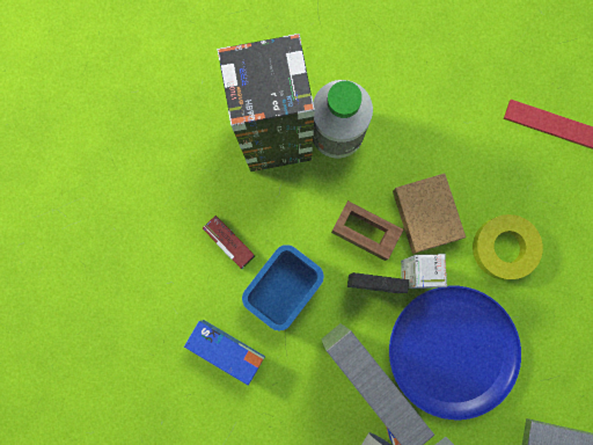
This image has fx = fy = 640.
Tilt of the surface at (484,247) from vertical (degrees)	89 degrees
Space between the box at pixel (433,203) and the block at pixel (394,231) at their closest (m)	0.005 m
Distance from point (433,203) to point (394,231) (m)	0.049 m
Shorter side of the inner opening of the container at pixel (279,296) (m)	0.044 m
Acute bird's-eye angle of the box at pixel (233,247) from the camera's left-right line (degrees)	46 degrees
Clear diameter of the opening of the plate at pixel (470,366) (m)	0.127 m
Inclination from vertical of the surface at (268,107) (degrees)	90 degrees
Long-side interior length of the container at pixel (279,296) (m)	0.064 m
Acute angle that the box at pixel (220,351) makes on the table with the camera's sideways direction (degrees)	30 degrees
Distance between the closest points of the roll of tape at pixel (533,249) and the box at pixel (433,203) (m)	0.013 m
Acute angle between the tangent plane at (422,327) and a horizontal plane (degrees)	0 degrees
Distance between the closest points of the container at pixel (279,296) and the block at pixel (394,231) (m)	0.037 m
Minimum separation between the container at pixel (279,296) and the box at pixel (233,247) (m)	0.016 m
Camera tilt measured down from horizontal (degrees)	83 degrees
